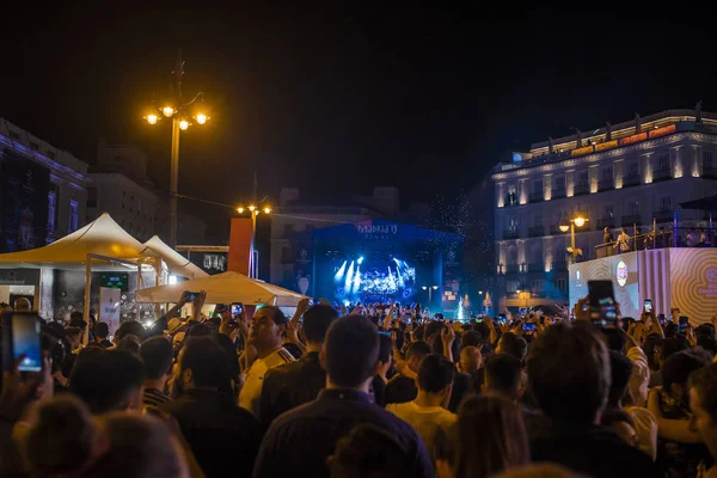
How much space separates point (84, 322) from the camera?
1152cm

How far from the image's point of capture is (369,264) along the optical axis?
50969 millimetres

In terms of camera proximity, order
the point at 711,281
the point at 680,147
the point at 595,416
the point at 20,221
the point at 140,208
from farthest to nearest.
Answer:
the point at 140,208
the point at 680,147
the point at 20,221
the point at 711,281
the point at 595,416

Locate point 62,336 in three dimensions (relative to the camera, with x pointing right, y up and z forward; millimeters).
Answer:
(-3030, -998, 7523)

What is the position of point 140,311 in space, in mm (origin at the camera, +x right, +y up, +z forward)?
(-5243, -1738, 17656)

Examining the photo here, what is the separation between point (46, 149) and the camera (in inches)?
1667

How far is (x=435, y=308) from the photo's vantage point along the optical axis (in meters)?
49.9

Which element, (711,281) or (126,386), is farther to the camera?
(711,281)

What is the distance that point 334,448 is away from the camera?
3387 millimetres

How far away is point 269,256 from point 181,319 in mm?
58069

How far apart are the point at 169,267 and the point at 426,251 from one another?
3421cm

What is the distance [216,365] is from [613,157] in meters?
53.2

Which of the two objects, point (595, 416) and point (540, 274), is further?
point (540, 274)

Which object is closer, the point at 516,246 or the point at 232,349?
the point at 232,349

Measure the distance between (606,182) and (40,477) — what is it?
183ft

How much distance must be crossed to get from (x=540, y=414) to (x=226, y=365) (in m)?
1.97

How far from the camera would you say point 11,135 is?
37.5 metres

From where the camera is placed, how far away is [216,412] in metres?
4.14

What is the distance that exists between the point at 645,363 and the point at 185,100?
11.9 metres

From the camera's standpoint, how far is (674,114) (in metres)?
52.2

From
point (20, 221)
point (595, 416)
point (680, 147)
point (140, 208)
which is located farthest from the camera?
point (140, 208)

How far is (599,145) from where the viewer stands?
5428cm

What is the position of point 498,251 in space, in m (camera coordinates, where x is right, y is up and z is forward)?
(11.73, -1.05, 61.34)
